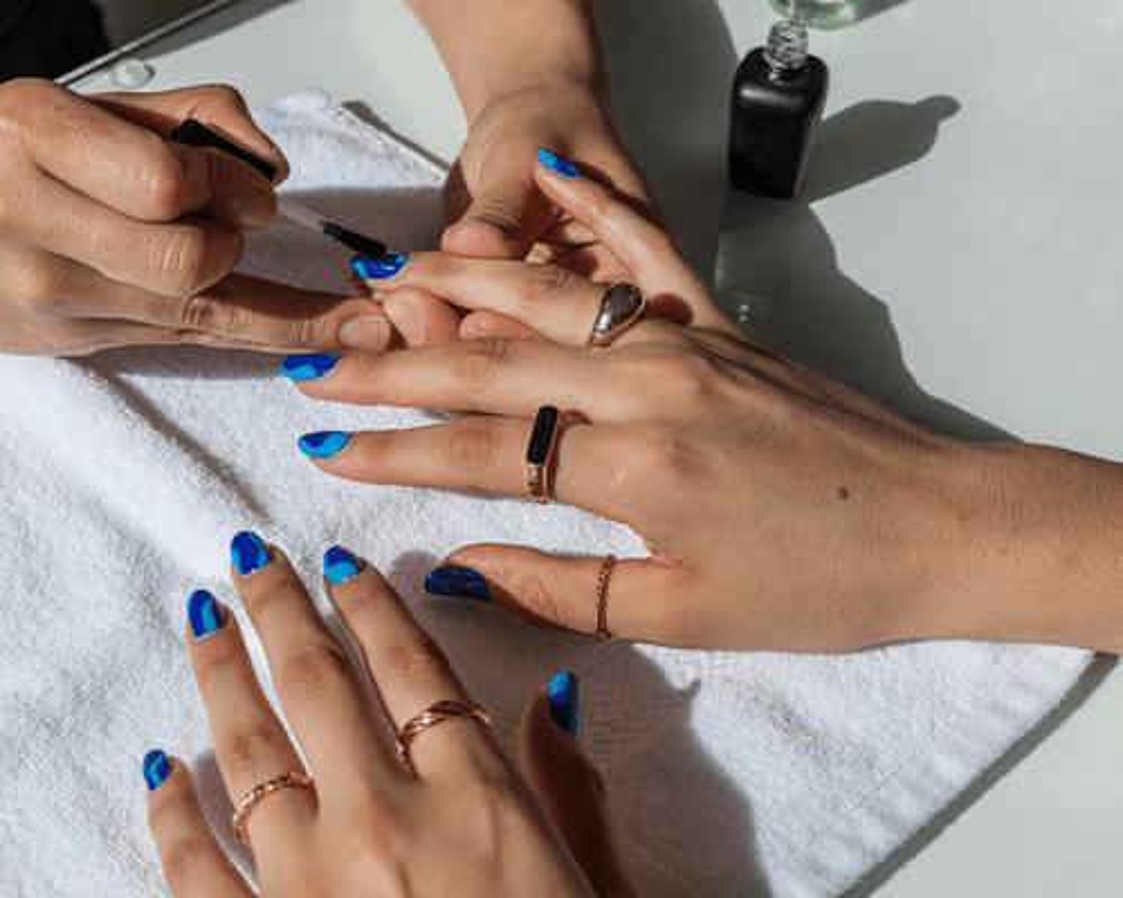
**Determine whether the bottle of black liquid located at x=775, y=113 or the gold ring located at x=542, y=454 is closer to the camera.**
The gold ring

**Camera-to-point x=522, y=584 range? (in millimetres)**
About 318 mm

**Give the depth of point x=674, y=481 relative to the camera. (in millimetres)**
About 319 mm

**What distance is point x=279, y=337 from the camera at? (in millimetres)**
About 346 mm

